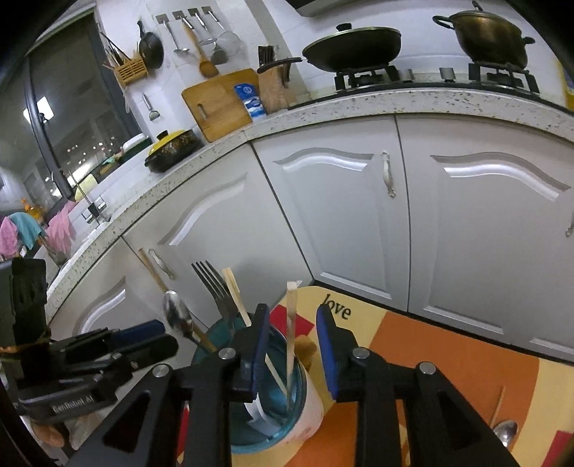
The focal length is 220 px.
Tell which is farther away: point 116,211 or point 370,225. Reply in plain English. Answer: Of the pair point 116,211 and point 370,225, the one farther out is point 116,211.
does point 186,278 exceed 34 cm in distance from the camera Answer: Yes.
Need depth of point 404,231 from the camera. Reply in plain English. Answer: The distance between the lens and point 404,231 is 50.2 cm.
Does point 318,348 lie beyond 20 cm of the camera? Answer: Yes.
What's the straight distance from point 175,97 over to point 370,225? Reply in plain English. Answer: As the crow flies, point 175,97 to point 370,225 is 101.0 cm.
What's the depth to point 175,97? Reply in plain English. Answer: Point 175,97 has a depth from the camera of 74.2 cm.
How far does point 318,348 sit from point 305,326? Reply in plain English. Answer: Point 305,326 and point 318,348 sit about 4.6 cm from each other.
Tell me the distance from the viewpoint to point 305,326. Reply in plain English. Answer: Point 305,326 appears at a camera distance of 32.8 cm.
